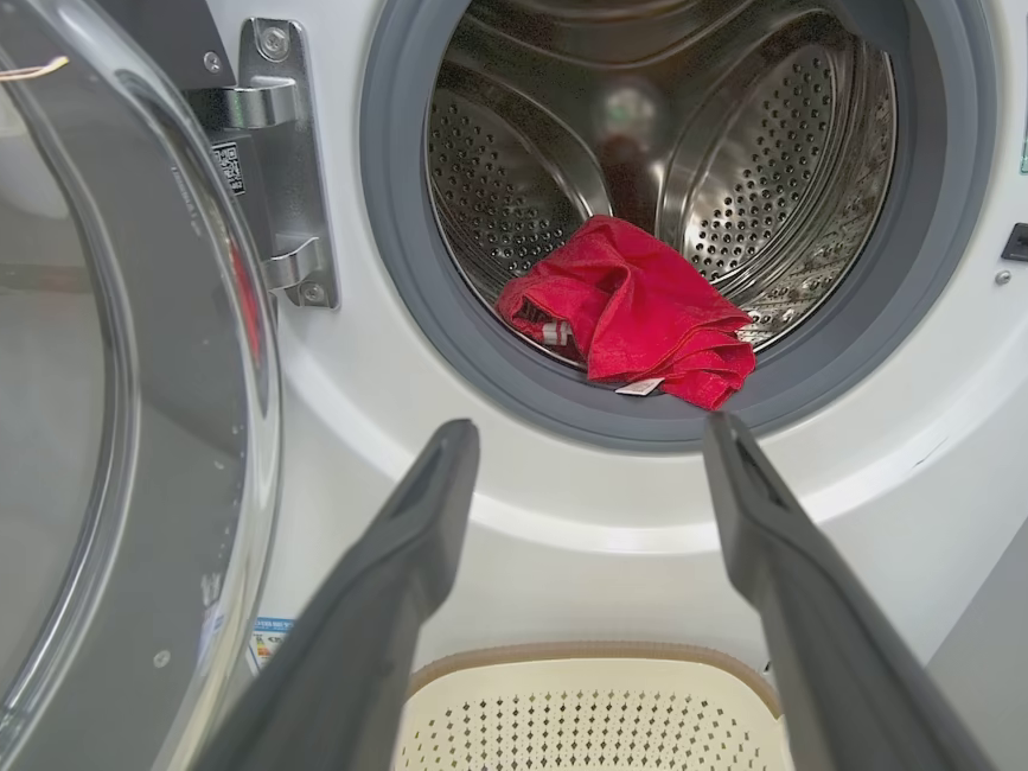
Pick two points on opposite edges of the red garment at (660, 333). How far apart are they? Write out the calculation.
True span ≈ 17.8 cm
Edge pixels: (547, 256), (739, 388)
Span in the image = √((739 − 547)² + (388 − 256)²) = 233 px
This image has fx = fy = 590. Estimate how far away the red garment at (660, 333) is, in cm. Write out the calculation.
Distance = focal length × true span ÷ span in the image = 590 × 17.8 ÷ 233 = 45.1 cm
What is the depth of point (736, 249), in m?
0.71
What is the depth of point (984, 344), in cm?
36.2
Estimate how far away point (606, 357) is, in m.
0.41
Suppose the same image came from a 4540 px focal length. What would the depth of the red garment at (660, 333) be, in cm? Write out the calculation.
Distance = focal length × true span ÷ span in the image = 4540 × 17.8 ÷ 233 = 346.8 cm
